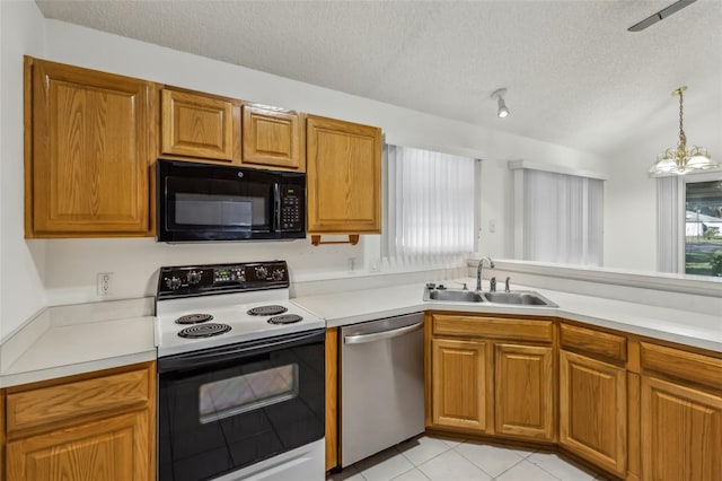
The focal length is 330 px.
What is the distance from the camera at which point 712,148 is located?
3797 mm

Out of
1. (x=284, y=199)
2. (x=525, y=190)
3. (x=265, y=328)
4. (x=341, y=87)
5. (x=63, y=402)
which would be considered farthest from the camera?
(x=525, y=190)

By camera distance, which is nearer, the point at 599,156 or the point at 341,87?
the point at 341,87

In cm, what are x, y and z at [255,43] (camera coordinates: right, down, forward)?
(-62, -116, 197)

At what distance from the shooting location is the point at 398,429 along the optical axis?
200cm

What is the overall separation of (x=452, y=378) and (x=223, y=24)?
246cm

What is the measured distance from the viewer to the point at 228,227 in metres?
1.74

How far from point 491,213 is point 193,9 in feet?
9.56

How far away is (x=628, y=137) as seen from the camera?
163 inches

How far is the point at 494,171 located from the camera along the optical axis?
11.2 ft

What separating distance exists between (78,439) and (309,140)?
169cm

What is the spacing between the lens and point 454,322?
210 centimetres

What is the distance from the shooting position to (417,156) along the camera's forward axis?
2822 millimetres

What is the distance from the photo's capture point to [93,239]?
1.73 m

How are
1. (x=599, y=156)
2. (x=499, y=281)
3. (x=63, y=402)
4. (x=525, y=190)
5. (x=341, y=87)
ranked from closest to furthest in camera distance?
(x=63, y=402)
(x=341, y=87)
(x=499, y=281)
(x=525, y=190)
(x=599, y=156)

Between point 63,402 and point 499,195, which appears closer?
point 63,402

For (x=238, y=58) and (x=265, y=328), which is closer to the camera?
(x=265, y=328)

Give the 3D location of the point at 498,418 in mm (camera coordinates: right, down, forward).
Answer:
(848, 1099, 2068)

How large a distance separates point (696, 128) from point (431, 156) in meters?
3.47

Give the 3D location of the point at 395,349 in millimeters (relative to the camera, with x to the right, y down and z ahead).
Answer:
(203, 641, 1970)

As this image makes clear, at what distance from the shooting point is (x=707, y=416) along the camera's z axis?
144 cm

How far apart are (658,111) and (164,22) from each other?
4.56 metres

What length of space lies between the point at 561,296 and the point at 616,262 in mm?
3069
